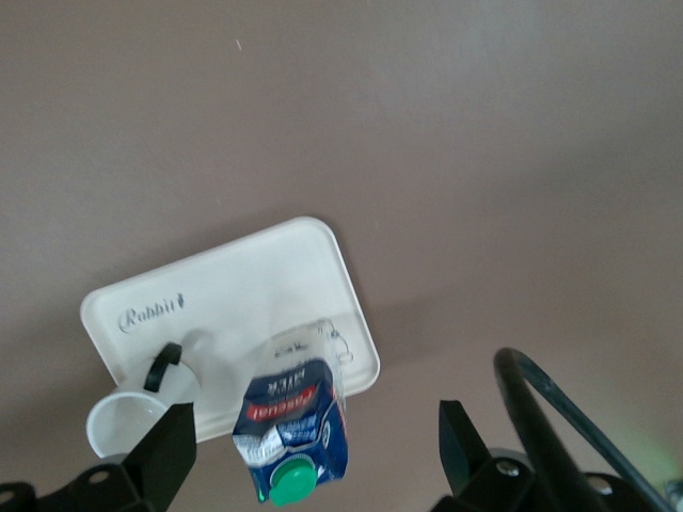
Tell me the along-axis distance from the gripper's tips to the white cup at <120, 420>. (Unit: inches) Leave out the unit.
10.8
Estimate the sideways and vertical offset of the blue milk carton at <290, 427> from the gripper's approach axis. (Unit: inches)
left 1.0, down 2.8
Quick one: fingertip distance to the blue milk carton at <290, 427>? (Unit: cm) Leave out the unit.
13.9
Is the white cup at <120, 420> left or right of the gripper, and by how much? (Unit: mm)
left 234
